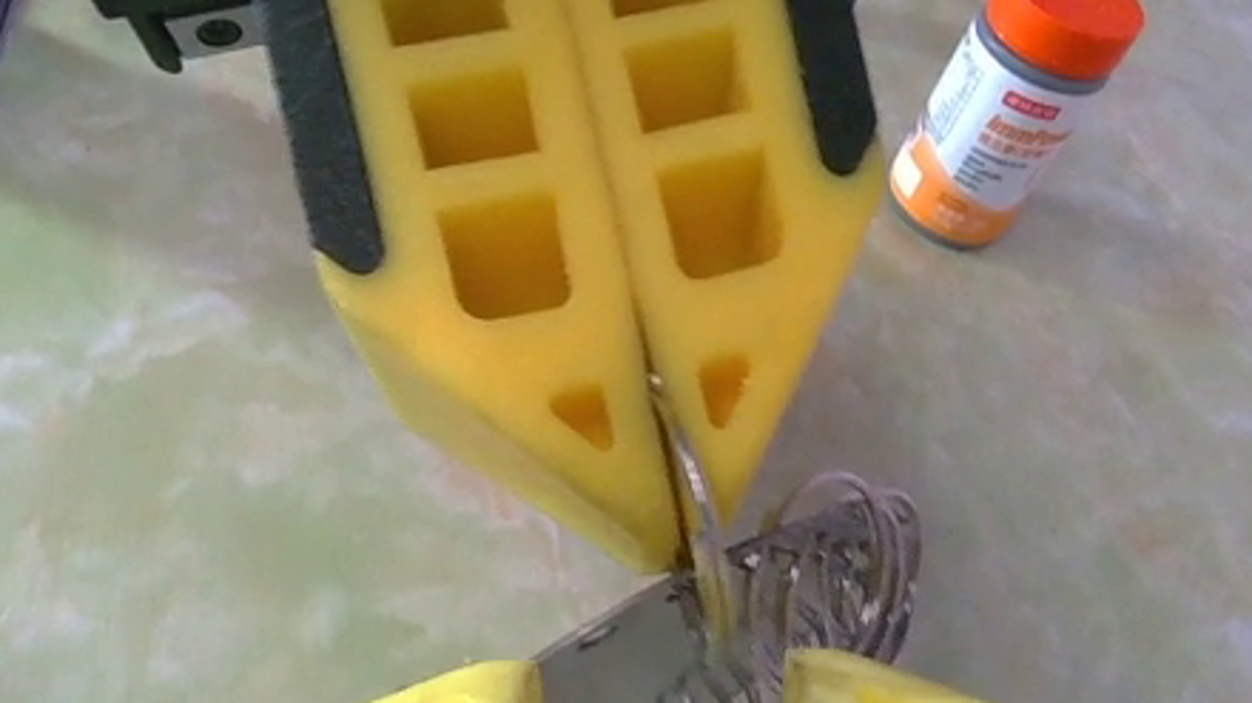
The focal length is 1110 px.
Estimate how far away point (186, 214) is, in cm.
36.1
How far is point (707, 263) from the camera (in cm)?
10.8
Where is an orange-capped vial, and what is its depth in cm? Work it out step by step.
Position in the image: (1054, 29)
Edge pixels: (952, 59), (1066, 135)
Apparent size = sqrt((1066 - 952)**2 + (135 - 59)**2) = 137 px
True size ~ 4.9 cm
Depth = focal length * true size / apparent size = 1110 * 4.9 / 137 = 39.7 cm
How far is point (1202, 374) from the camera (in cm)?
43.3
